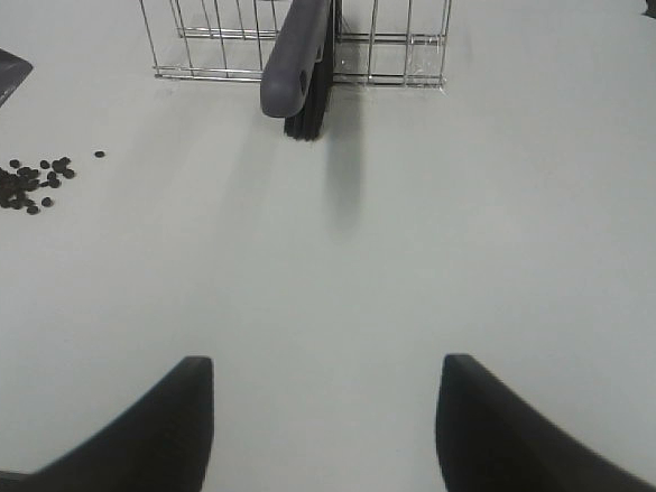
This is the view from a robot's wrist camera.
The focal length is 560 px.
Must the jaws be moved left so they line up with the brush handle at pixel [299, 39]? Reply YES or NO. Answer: YES
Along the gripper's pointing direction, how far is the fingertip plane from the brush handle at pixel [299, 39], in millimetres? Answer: 297 millimetres
